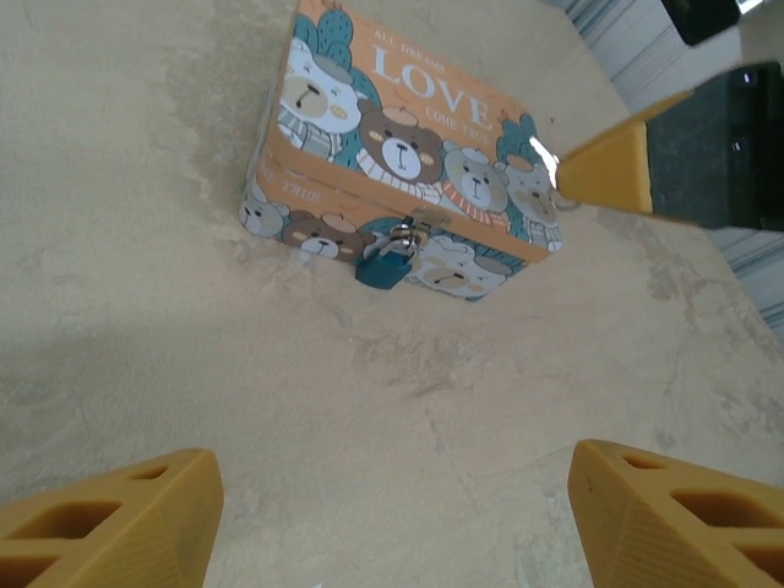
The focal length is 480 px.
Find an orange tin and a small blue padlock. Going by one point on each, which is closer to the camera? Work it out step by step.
Orange tin: at (380, 131), depth ≈ 24.2 cm
Small blue padlock: at (385, 268), depth ≈ 27.3 cm
Depths: 24.2 < 27.3
Closer to the camera: orange tin
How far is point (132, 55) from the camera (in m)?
0.279
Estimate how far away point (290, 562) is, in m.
0.200
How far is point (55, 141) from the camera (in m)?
0.231
